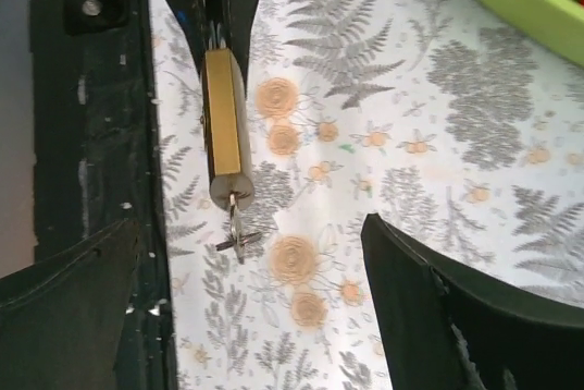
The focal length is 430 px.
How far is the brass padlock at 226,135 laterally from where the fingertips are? Left 0.8 centimeters
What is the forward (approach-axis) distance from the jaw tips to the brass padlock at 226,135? 1.5 centimeters
